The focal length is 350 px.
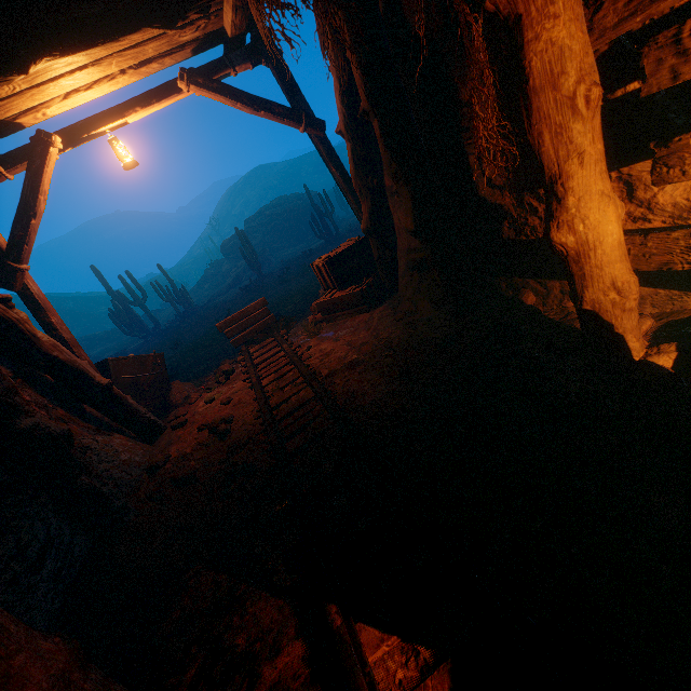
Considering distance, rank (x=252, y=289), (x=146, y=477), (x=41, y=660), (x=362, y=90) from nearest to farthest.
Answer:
(x=41, y=660)
(x=362, y=90)
(x=146, y=477)
(x=252, y=289)

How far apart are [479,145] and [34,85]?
5.10 metres

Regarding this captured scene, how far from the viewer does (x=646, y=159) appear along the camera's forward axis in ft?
7.69

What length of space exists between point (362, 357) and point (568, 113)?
10.8 feet

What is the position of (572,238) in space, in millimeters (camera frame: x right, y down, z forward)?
(1466, -693, 2229)

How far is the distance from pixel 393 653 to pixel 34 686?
5.91 ft

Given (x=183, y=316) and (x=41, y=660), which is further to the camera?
(x=183, y=316)

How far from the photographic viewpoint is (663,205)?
2.45 m

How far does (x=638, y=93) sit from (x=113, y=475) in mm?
5898

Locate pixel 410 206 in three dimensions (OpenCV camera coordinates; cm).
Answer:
(73, -156, 388)

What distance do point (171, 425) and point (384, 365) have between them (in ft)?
11.3

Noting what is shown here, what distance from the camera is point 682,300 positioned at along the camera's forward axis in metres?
2.79

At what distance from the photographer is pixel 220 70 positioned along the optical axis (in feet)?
16.8

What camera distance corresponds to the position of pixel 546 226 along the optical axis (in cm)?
231

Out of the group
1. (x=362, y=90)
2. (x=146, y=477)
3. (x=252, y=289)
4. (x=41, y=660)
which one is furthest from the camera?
(x=252, y=289)

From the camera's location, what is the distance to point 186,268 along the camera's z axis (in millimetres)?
70000

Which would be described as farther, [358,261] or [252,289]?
[252,289]

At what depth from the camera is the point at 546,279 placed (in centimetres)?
357

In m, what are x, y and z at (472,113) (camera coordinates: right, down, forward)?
(0.76, -1.39, 2.08)

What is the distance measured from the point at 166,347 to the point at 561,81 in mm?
16867

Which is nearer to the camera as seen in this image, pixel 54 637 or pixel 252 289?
pixel 54 637

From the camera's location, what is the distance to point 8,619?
5.80ft

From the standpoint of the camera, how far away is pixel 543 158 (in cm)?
211
